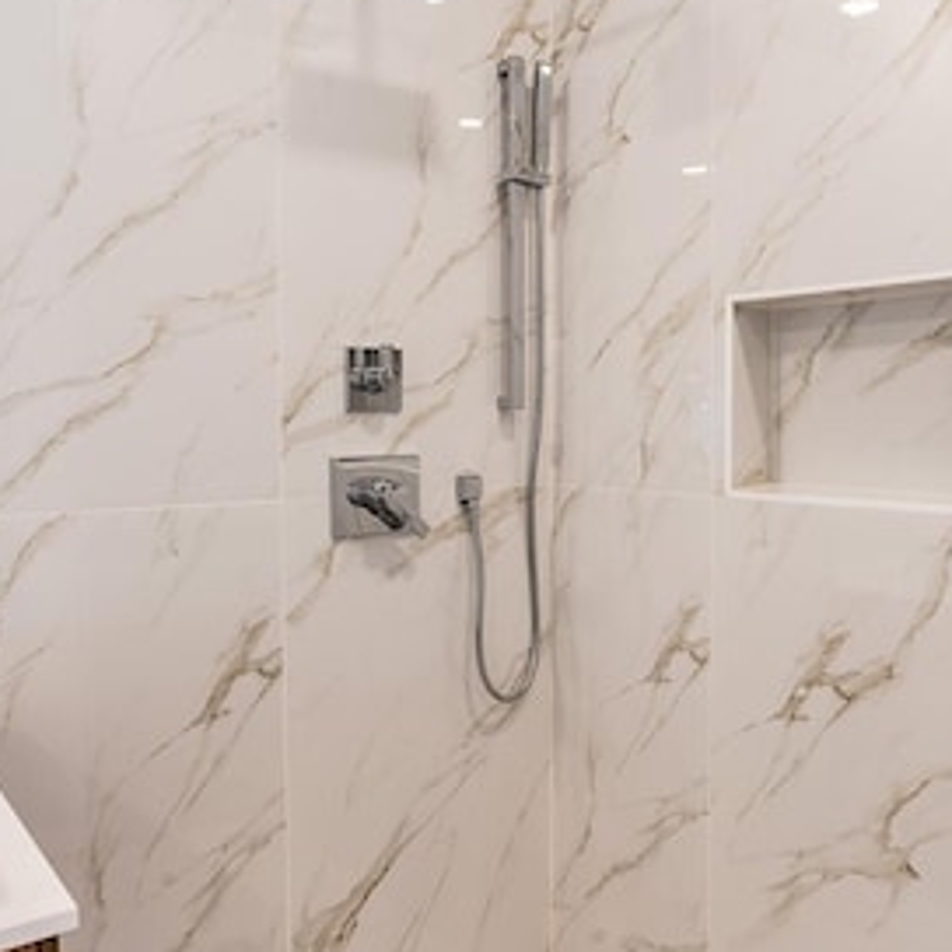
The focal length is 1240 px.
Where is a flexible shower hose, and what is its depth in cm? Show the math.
Position in the image: (530, 488)
Edges: (502, 701), (540, 190)
Size in pixels = sqrt((540 - 502)**2 + (701 - 190)**2) = 512 px
Real size ~ 99.0 cm
Distance = focal length * real size / size in pixels = 1240 * 99.0 / 512 = 239.8 cm
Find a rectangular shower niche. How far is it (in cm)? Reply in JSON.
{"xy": [894, 393], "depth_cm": 196.8}
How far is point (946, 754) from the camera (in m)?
1.801
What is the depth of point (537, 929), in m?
2.472
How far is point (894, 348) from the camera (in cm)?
196.1
